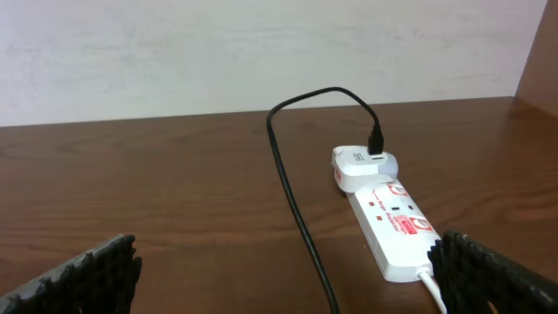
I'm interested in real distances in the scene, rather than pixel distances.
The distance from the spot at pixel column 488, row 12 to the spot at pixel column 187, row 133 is 23.9 in.
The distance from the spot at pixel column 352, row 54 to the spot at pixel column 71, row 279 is 23.2 in.
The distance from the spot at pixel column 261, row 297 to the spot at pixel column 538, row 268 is 10.3 in.
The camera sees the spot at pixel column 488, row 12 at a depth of 22.1 in.
